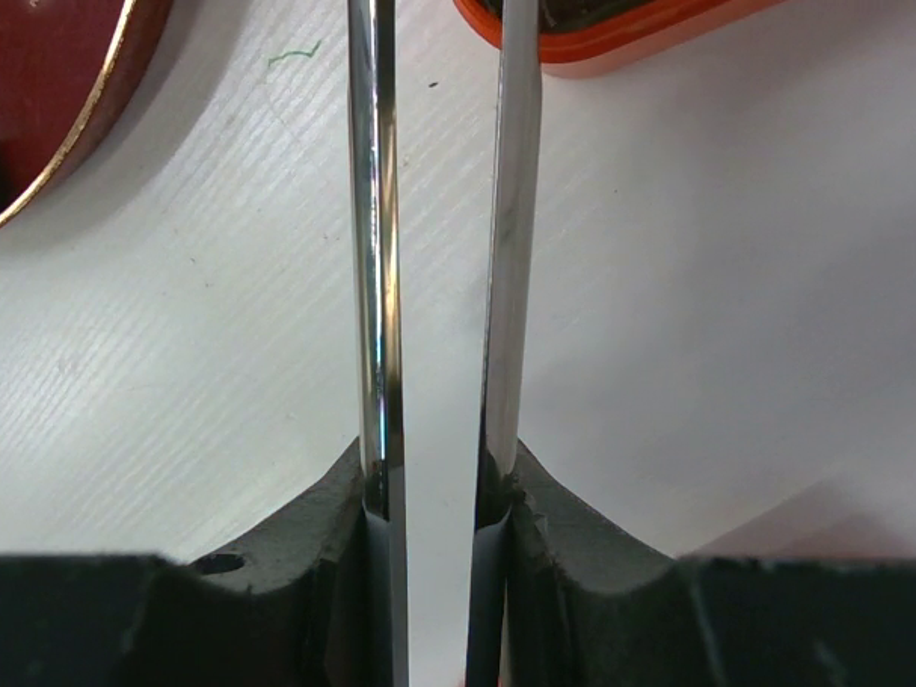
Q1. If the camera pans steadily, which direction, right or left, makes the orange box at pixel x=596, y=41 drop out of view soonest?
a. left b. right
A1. a.

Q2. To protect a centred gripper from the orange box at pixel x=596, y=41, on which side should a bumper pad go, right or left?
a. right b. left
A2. a.

